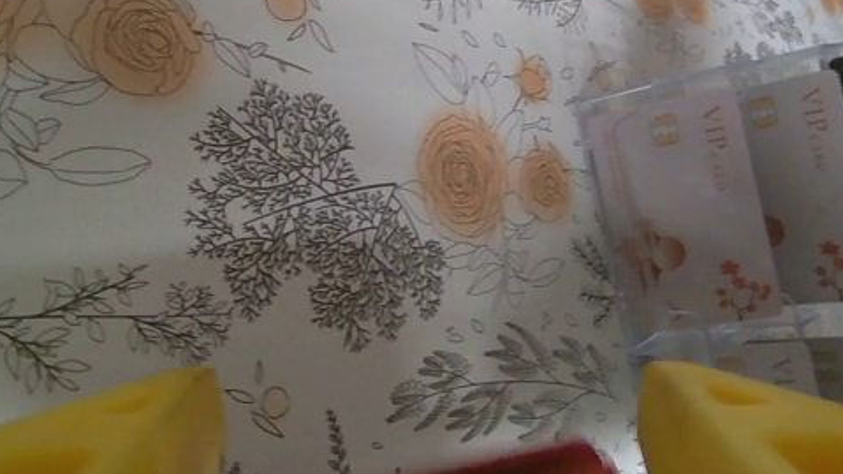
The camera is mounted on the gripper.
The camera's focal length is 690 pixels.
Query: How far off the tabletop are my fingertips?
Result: I'd estimate 7.8 cm.
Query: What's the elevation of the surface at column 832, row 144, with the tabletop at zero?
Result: Its height is 7.1 cm.
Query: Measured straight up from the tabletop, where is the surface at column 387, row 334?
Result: It's 0.0 cm up.
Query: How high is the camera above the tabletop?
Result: The camera is at 15.1 cm.
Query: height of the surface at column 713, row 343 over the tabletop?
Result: It's 2.7 cm up.
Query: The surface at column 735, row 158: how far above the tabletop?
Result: It's 4.7 cm up.
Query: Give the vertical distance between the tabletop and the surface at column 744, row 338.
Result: It's 3.6 cm up.
